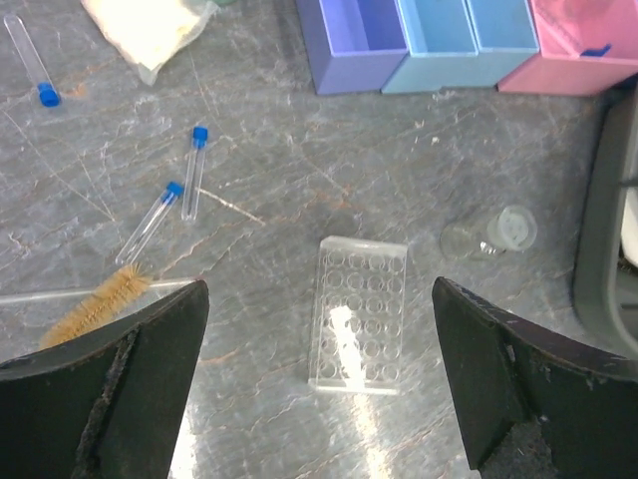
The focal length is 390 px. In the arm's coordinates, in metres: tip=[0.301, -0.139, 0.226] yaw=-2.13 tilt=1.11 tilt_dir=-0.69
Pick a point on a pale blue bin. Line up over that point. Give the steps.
Pale blue bin: at (464, 44)
Where the gripper would land: (266, 310)
Offset right in the image ≈ 0.179 m
Offset up in the image ≈ 0.255 m
Image right, in the arm's axes = (cos(yaw), sin(yaw)) = (cos(-2.13), sin(-2.13)) = (-0.531, -0.848)
Image up, in the arm's axes = (-sin(yaw), cos(yaw)) = (0.848, -0.531)
Move = offset right × image right + offset up × image up = 0.179 × (-0.531, -0.848) + 0.255 × (0.848, -0.531) = (0.121, -0.287) m
New position = tip + move = (0.301, -0.139) + (0.121, -0.287) = (0.422, -0.426) m
Length of the move = √(0.121² + (-0.287)²) = 0.311 m
Lined up before moving (within 0.02 m)? 0.311 ≥ 0.02, so no
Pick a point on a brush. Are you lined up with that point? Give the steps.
Brush: at (127, 283)
Where the gripper would land: (266, 310)
Offset right in the image ≈ -0.114 m
Offset up in the image ≈ 0.020 m
Image right, in the arm's axes = (cos(yaw), sin(yaw)) = (cos(-2.13), sin(-2.13)) = (-0.531, -0.848)
Image up, in the arm's axes = (-sin(yaw), cos(yaw)) = (0.848, -0.531)
Move = offset right × image right + offset up × image up = -0.114 × (-0.531, -0.848) + 0.020 × (0.848, -0.531) = (0.077, 0.086) m
New position = tip + move = (0.301, -0.139) + (0.077, 0.086) = (0.378, -0.053) m
Length of the move = √(0.077² + 0.086²) = 0.115 m
Lined up (within 0.02 m)? 0.115 ≥ 0.02, so no
